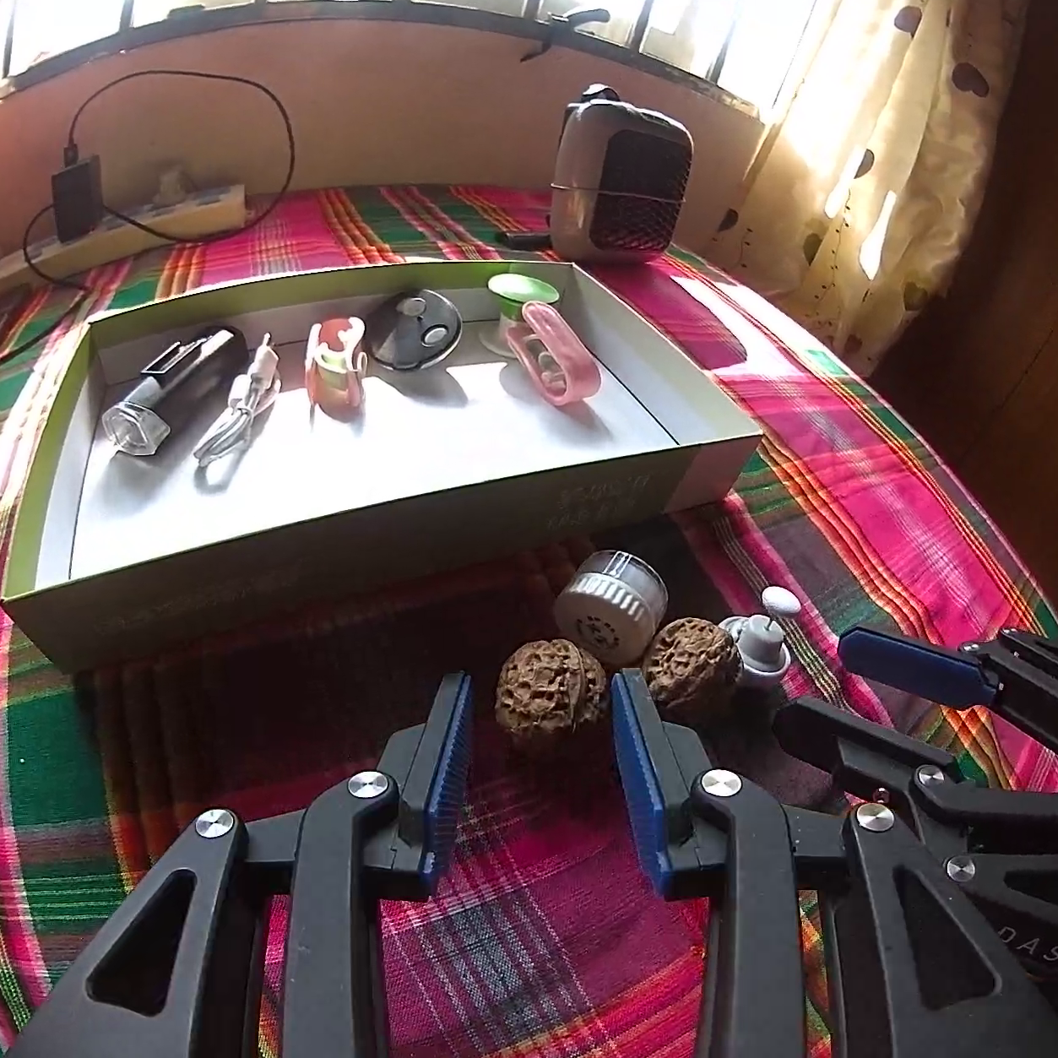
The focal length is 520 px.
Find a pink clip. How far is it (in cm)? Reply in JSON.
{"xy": [549, 351], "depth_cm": 20.3}
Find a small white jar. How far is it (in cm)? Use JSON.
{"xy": [610, 606], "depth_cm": 12.8}
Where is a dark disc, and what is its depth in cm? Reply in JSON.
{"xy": [414, 330], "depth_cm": 20.3}
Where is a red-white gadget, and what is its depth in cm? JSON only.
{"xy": [333, 368], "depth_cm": 17.9}
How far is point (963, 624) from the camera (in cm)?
19.9
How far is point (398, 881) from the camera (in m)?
0.06
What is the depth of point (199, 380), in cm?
16.1
